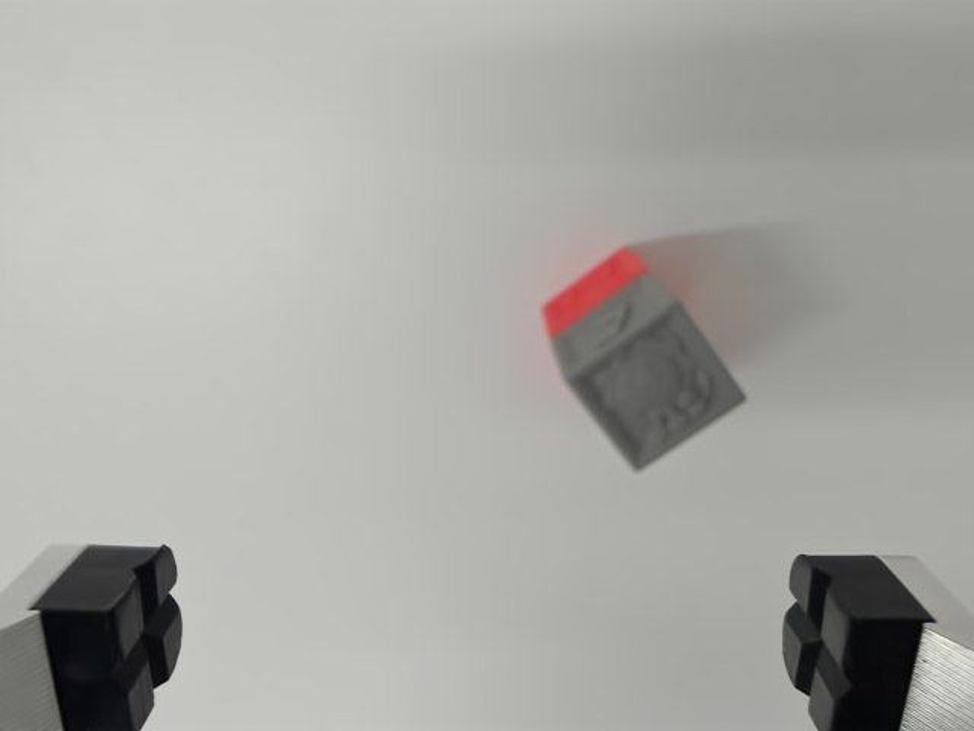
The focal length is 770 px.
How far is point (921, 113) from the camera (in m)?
0.377
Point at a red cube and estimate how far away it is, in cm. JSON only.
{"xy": [594, 294], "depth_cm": 36.6}
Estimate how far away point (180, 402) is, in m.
0.419
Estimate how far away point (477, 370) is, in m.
0.416
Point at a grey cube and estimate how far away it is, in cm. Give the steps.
Position in the image: (652, 373)
Opposite edges: (579, 398), (690, 319)
Span in the image = √((690 − 579)² + (398 − 319)²) = 136 px
Real span ≈ 5.4 cm
Distance from the camera = focal length × real span / span in the image = 770 × 5.4 / 136 = 30.6 cm
